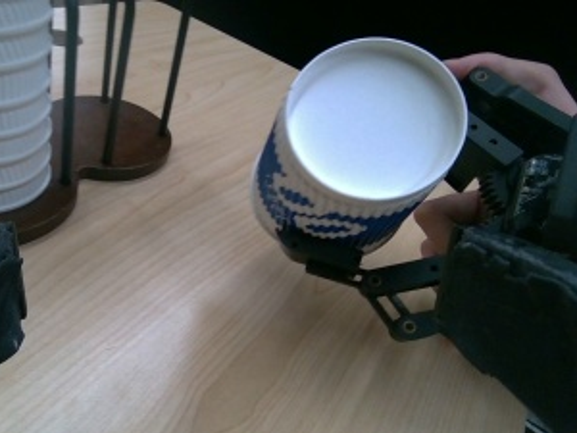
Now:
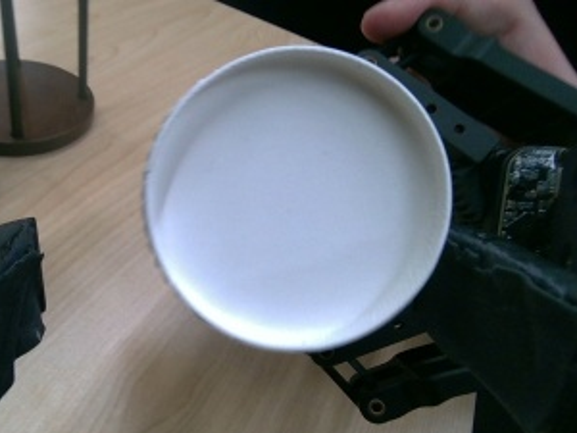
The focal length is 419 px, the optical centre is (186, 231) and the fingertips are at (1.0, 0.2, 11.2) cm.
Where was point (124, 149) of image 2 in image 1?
[195, 184]
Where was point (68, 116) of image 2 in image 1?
[149, 150]
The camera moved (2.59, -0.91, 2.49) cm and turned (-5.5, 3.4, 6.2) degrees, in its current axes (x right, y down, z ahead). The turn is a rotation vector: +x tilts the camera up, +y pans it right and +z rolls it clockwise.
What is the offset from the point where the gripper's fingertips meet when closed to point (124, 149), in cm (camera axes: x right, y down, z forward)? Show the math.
Same point in image 1: (195, 184)
Lens distortion: small
Without the rotation = (195, 184) rotated by (5.5, -3.4, -6.2) degrees = (163, 143)
Parallax in x = 163 − 124 = 39 px
Pixels from centre = 163 − 186 = -23 px
Depth = (focal length × move right − pixels from centre × move ahead) / parallax = (419 × 2.59 − (-23) × 2.49) / 39 = (1085.21 − (-57.27)) / 39 = 1142.48 / 39 = 29.3 cm
Right of the camera = (x − centre x) × depth / focal length = (124 − 186) × 29.3 / 419 = -4.3 cm
Down from the camera = (y − centre y) × depth / focal length = (149 − 231) × 29.3 / 419 = -5.7 cm
Offset = (right, down, depth) − fingertips = (-4.3, -5.7, 29.3) − (1.0, 0.2, 11.2) = (-5.3, -5.9, 18.1) cm
Is that point where the fingertips would close? no
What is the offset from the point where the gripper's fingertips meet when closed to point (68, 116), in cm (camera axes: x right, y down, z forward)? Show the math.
Same point in image 1: (149, 150)
Lens distortion: small
Without the rotation = (149, 150) rotated by (5.5, -3.4, -6.2) degrees = (112, 113)
Parallax in x = 112 − 68 = 44 px
Pixels from centre = 112 − 186 = -74 px
Depth = (focal length × move right − pixels from centre × move ahead) / parallax = (419 × 2.59 − (-74) × 2.49) / 44 = (1085.21 − (-184.26)) / 44 = 1269.47 / 44 = 28.9 cm
Right of the camera = (x − centre x) × depth / focal length = (68 − 186) × 28.9 / 419 = -8.1 cm
Down from the camera = (y − centre y) × depth / focal length = (116 − 231) × 28.9 / 419 = -7.9 cm
Offset = (right, down, depth) − fingertips = (-8.1, -7.9, 28.9) − (1.0, 0.2, 11.2) = (-9.1, -8.1, 17.7) cm
Is that point where the fingertips would close? no
